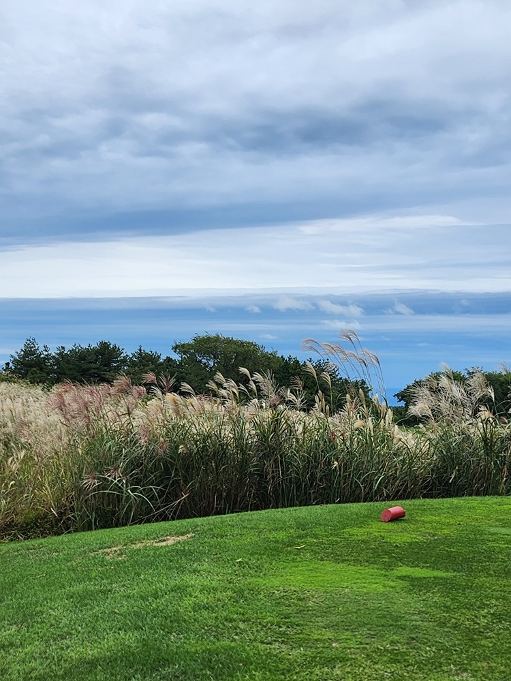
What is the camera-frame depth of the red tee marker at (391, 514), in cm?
568.4
